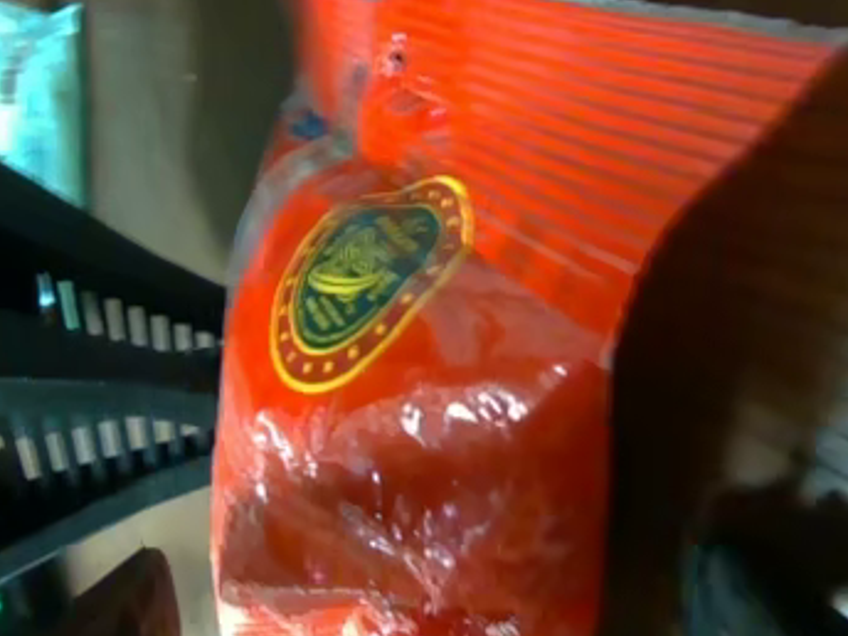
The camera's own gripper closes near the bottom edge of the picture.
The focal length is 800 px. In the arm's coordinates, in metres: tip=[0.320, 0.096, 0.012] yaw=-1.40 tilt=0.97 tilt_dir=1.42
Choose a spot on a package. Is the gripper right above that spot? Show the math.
Package: at (523, 112)
Where the gripper would land: (412, 608)
Gap right in the picture ≈ 0.006 m
Gap up in the picture ≈ 0.057 m
Picture right, in the arm's axes = (cos(yaw), sin(yaw)) = (cos(-1.40), sin(-1.40)) = (0.170, -0.985)
Picture up, in the arm's axes = (-sin(yaw), cos(yaw)) = (0.985, 0.170)
Move = gap right · picture right + gap up · picture up = 0.006 · (0.170, -0.985) + 0.057 · (0.985, 0.170) = (0.057, 0.004) m
Goal = tip + move = (0.320, 0.096) + (0.057, 0.004) = (0.377, 0.100) m
Distance to move = √(0.057² + 0.004²) = 0.057 m
Lined up (within 0.02 m)? 0.057 ≥ 0.02, so no
